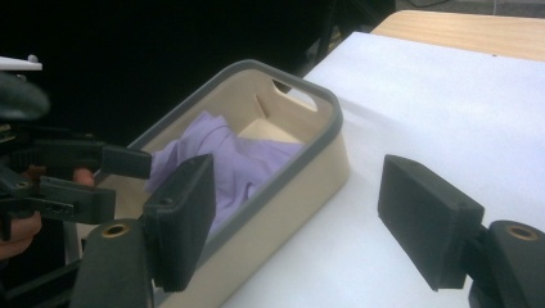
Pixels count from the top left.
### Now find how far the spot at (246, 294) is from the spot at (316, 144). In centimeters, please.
15.3 cm

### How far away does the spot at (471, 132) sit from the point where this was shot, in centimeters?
26.0 cm

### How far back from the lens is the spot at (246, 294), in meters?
0.255 m

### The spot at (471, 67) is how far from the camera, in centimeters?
30.7 cm

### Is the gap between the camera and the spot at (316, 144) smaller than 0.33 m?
yes

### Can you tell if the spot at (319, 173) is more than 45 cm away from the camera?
no

